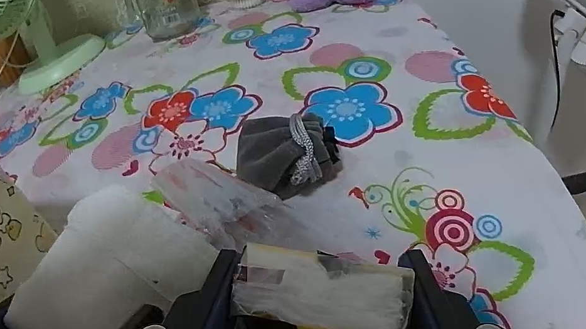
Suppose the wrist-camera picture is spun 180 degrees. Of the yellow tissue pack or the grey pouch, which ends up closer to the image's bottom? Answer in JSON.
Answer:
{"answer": "the grey pouch"}
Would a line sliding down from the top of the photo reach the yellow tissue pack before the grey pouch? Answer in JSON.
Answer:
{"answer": "no"}
